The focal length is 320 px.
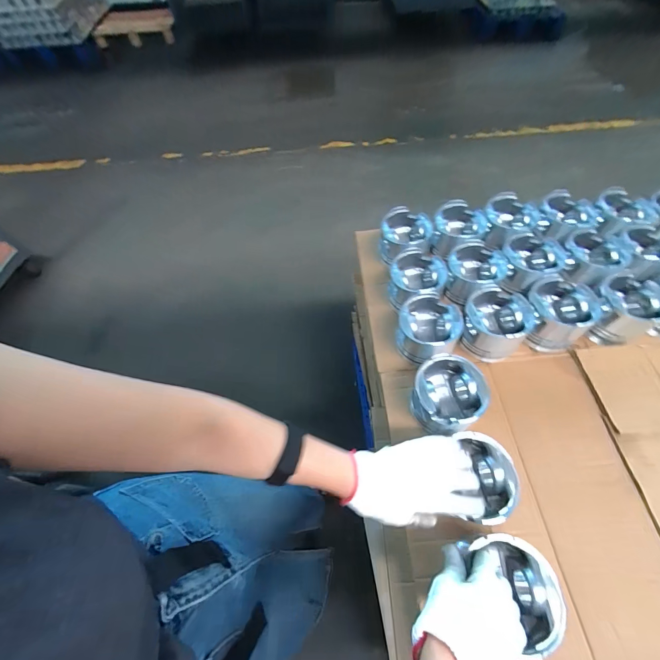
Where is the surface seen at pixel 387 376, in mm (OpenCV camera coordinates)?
(110, 90, 606)

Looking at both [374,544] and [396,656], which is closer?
[396,656]

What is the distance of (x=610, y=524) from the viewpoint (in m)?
0.465

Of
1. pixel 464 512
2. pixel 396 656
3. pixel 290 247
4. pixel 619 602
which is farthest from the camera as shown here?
pixel 290 247

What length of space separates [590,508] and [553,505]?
0.161 feet

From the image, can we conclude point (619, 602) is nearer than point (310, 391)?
Yes

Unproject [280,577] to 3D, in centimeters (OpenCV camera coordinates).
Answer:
(-9.9, 49.6, 63.3)

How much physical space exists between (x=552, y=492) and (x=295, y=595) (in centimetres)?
55.4

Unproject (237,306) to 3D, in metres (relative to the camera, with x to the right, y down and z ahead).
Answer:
(-0.606, -0.157, 2.076)

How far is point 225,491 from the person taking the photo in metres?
0.548

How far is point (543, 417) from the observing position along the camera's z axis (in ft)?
1.834

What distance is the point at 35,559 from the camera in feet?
0.522

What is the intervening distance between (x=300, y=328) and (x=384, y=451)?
1.504m

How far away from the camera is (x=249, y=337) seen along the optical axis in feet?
6.736

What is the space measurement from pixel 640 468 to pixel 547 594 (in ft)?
0.900

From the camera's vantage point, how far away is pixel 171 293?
88.31 inches

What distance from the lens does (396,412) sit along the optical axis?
58.4 cm

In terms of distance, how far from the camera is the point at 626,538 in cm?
45.2

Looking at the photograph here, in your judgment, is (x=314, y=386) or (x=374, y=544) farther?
(x=314, y=386)

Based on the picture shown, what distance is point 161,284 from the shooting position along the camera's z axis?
2.264 m

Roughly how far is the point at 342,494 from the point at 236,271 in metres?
2.004

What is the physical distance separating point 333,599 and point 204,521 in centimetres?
98.3

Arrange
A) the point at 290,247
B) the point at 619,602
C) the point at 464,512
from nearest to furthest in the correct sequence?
the point at 464,512, the point at 619,602, the point at 290,247
